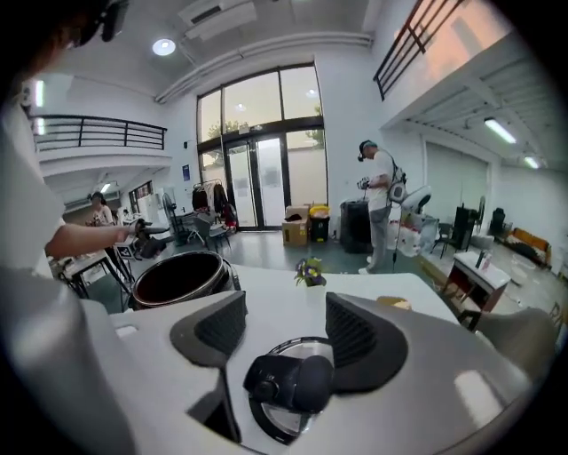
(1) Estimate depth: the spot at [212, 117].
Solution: 287.8 cm from the camera.
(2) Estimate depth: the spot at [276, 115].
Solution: 262.0 cm from the camera.
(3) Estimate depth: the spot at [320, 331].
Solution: 30.3 cm from the camera.
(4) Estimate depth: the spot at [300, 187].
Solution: 303.8 cm from the camera.
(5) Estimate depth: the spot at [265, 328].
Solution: 33.2 cm from the camera.
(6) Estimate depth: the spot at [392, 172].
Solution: 110.4 cm from the camera.
